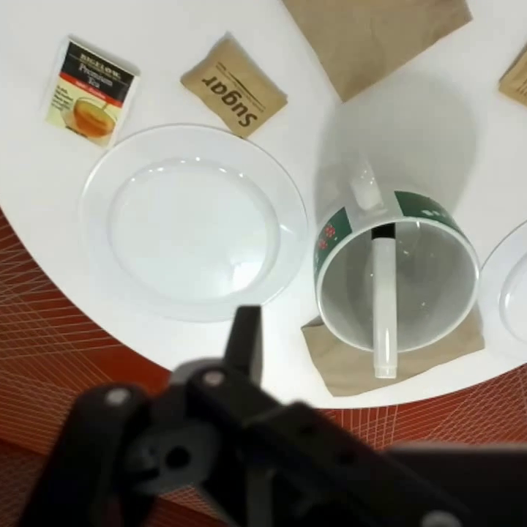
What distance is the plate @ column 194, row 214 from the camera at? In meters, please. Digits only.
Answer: 0.433
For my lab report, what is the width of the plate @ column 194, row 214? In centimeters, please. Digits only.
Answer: 18.1
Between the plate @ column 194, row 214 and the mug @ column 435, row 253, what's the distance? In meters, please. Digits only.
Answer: 0.197
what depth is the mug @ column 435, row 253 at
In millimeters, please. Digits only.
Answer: 436
